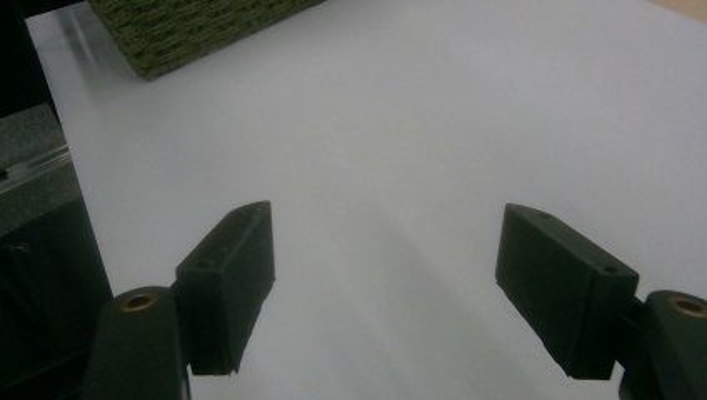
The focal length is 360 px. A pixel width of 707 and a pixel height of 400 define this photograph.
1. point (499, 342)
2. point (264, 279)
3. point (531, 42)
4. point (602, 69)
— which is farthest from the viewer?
point (531, 42)

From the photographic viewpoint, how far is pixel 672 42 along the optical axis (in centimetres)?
29.8

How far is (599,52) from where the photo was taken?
0.984 ft

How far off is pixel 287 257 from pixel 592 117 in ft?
0.777

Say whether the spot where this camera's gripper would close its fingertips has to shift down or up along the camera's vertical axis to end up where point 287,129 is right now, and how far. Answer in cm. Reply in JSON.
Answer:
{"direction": "up", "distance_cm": 6.1}

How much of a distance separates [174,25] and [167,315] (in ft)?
1.070

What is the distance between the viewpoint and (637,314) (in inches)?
2.65

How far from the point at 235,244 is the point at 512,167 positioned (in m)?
0.215

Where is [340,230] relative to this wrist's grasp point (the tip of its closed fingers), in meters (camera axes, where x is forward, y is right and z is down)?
(0.115, -0.016, 0.013)

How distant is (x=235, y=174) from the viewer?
0.260m

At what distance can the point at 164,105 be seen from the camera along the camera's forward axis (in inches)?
12.15

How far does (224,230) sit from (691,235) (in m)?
0.254

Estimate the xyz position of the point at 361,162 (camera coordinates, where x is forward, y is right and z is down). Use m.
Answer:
(0.256, 0.006, -0.026)

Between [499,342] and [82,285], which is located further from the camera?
[82,285]

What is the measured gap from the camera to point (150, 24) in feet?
0.984

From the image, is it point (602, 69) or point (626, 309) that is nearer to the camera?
point (626, 309)

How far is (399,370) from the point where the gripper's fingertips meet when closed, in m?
0.105

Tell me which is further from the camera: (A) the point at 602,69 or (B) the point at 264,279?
(A) the point at 602,69

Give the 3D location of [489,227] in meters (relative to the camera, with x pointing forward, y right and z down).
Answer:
(0.220, 0.083, 0.017)

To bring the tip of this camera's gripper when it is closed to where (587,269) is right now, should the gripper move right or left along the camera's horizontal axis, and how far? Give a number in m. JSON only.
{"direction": "right", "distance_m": 0.036}

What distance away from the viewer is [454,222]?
22.4cm

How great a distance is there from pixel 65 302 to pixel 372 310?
0.865 feet

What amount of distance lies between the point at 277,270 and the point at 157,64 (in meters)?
0.235

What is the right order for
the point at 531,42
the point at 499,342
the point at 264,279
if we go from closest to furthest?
the point at 264,279, the point at 499,342, the point at 531,42

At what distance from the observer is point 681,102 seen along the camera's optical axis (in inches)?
10.29

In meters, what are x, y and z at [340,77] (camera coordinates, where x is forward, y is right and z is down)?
(0.309, -0.010, -0.104)

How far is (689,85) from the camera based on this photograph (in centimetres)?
27.0
